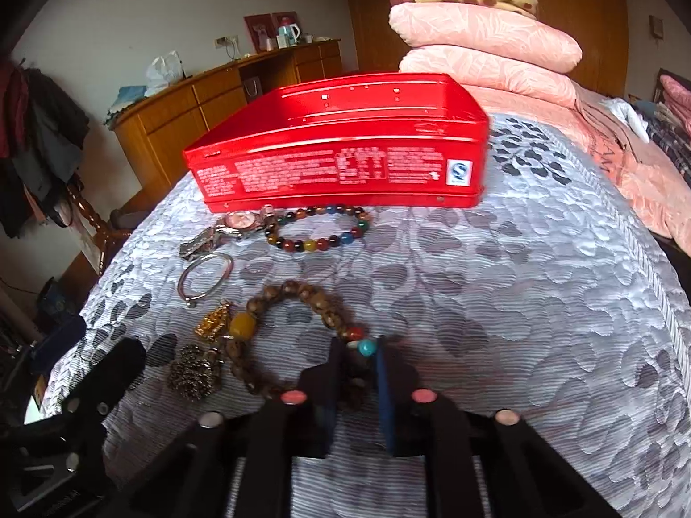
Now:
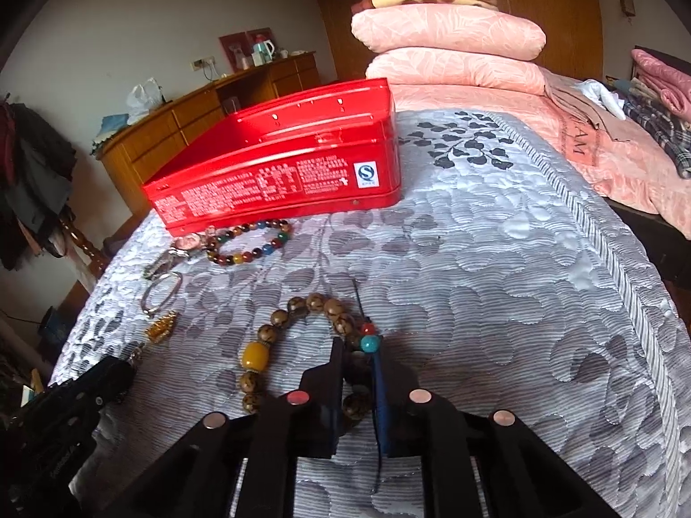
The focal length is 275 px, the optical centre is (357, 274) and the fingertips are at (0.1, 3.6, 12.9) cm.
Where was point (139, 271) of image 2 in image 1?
[170, 248]
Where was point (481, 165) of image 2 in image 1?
[544, 178]
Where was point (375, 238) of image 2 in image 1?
[465, 239]
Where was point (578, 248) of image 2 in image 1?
[632, 270]
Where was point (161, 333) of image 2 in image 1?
[213, 327]
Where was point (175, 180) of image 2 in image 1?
[229, 148]
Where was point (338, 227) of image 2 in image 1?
[423, 223]
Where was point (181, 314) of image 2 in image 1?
[236, 306]
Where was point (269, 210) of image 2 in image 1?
[338, 195]
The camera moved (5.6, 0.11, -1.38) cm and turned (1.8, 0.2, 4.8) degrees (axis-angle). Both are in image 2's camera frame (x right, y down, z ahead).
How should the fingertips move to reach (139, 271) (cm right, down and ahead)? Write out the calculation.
Same point in image 1: (170, 248)
Lens distortion: too large to triangulate
Estimated depth ≈ 22.0 cm
Right of the camera ≈ -22.8 cm
Down from the camera ≈ -0.4 cm
Offset = (right, down, depth) - fingertips = (-22.8, -0.4, 22.0) - (0.1, 3.6, 12.9) = (-22.9, -4.0, 9.1) cm
Between the fingers? no
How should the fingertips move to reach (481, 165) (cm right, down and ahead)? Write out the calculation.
Same point in image 1: (544, 178)
Lens distortion: too large to triangulate
Estimated depth ≈ 22.7 cm
Right of the camera ≈ 11.8 cm
Down from the camera ≈ -10.3 cm
Offset = (right, down, depth) - fingertips = (11.8, -10.3, 22.7) - (0.1, 3.6, 12.9) = (11.7, -13.9, 9.8) cm
Between the fingers? no
